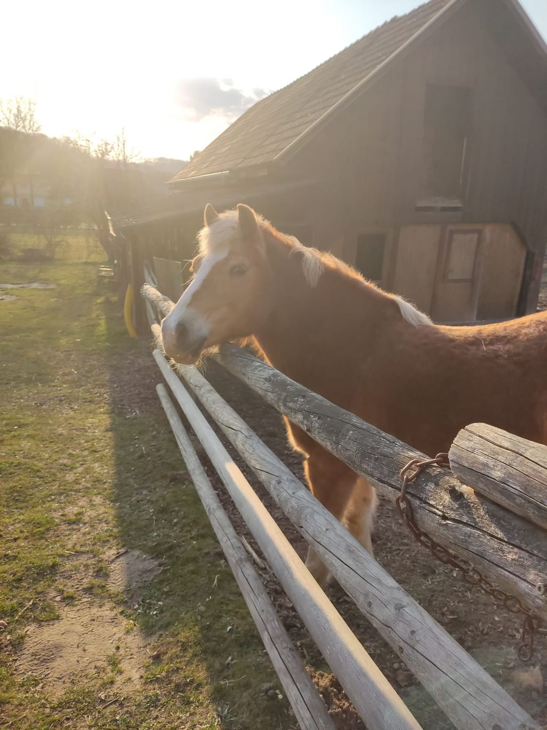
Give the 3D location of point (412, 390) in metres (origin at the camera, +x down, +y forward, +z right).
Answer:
(0.15, 2.42, 0.79)

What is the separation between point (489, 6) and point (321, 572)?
10096 millimetres

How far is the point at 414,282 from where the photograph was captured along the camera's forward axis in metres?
8.77

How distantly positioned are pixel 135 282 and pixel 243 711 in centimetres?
869

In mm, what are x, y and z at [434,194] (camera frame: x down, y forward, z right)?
(-3823, 9570, 3613)

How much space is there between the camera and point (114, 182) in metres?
23.2

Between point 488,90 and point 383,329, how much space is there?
8534 mm

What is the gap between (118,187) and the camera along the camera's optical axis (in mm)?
23156

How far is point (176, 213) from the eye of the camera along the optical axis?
7.09 m

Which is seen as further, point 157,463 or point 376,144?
point 376,144

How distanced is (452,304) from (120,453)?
7425mm

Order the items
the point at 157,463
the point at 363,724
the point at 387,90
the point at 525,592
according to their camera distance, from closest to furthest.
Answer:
the point at 525,592, the point at 363,724, the point at 157,463, the point at 387,90

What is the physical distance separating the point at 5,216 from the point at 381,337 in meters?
35.2

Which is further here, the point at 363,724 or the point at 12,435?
the point at 12,435

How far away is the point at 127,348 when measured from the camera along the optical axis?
347 inches

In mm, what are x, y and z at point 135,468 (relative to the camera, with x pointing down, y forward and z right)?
(1134, 4668, -1511)

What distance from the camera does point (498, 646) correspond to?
8.52 ft

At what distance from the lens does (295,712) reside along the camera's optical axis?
182 centimetres

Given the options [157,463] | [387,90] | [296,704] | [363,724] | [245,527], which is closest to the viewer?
[296,704]

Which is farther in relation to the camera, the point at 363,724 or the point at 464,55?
the point at 464,55

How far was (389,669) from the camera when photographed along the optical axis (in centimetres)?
248

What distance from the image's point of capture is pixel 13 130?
29109mm

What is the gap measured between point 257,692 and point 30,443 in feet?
13.4
